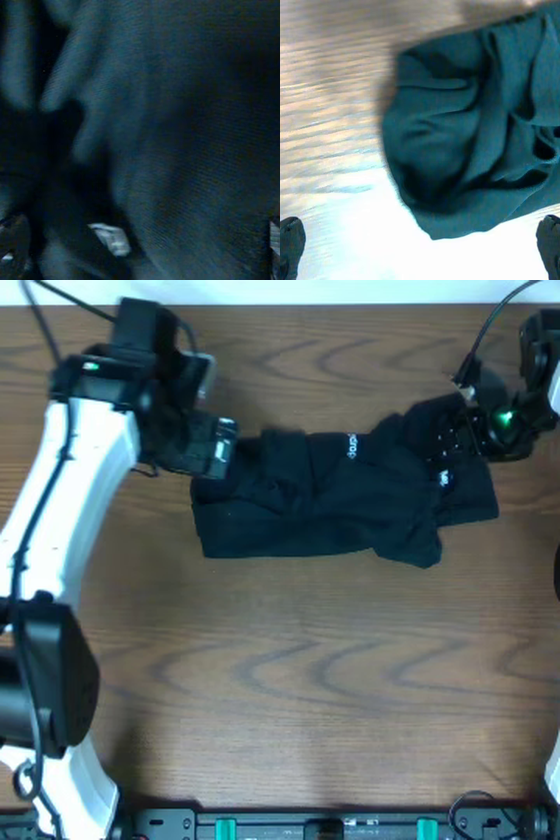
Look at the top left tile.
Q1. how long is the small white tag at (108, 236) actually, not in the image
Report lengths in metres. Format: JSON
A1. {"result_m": 0.019}

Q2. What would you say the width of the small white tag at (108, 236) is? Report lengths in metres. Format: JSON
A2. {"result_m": 0.010}

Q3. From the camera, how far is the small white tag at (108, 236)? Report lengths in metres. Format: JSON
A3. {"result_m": 0.109}

